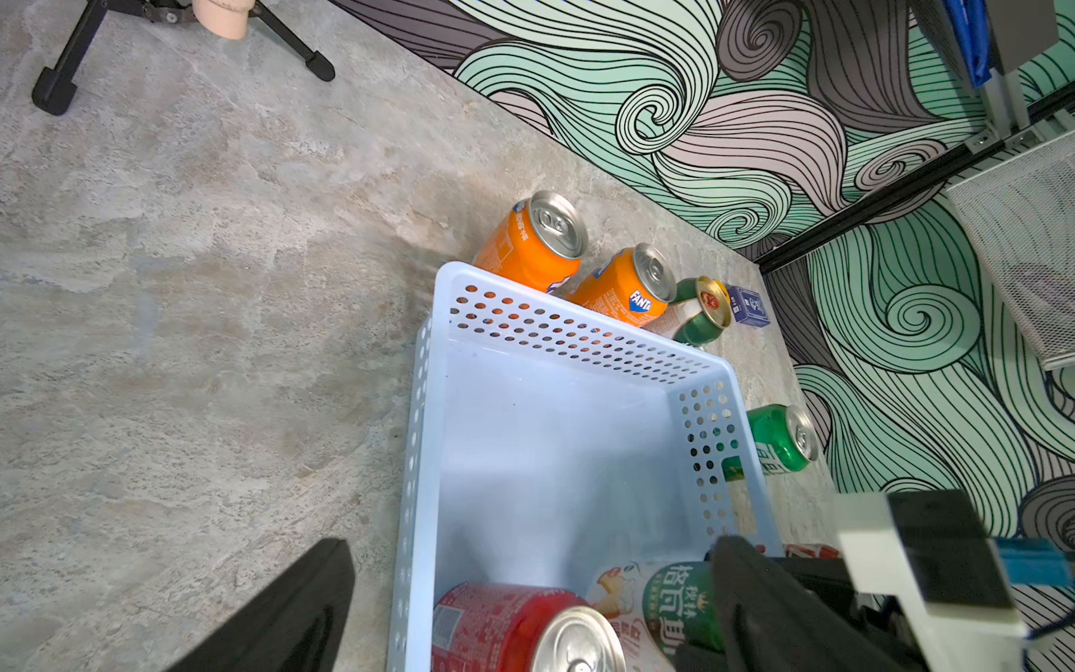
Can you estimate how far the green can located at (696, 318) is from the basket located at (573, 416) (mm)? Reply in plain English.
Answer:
In the real scene, the basket located at (573, 416) and the green can located at (696, 318) are separated by 147 mm, point to point.
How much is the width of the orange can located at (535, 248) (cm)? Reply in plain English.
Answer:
Measured across, the orange can located at (535, 248) comes to 6.3 cm.
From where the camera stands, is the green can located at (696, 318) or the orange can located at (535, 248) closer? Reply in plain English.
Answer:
The nearer to the camera, of the green can located at (696, 318) and the orange can located at (535, 248), is the orange can.
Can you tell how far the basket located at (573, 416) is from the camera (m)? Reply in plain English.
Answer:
The range from the camera to the basket located at (573, 416) is 0.359 m.
